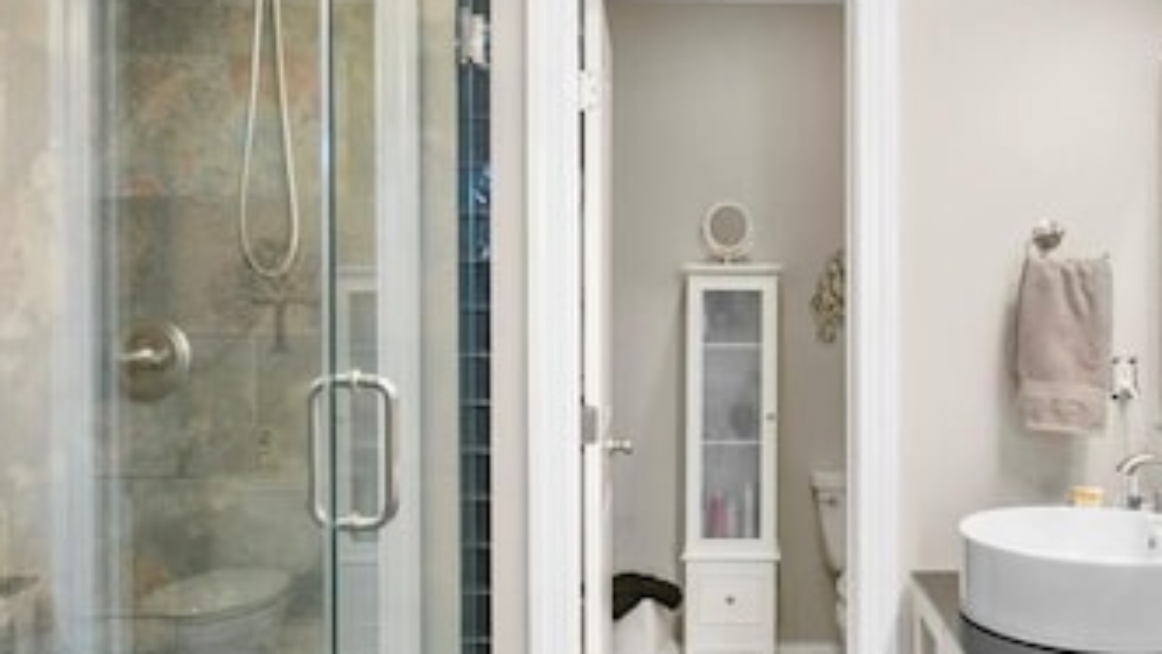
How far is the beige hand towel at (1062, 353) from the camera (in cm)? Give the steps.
Opposite edges: (1065, 252), (1055, 434)
True span ≈ 36.7 cm
Span in the image = √((1065 - 1055)² + (434 - 252)²) = 182 px
Focal length ≈ 1000 px
Depth = focal length · true span / span in the image = 1000 · 36.7 / 182 = 201.6 cm
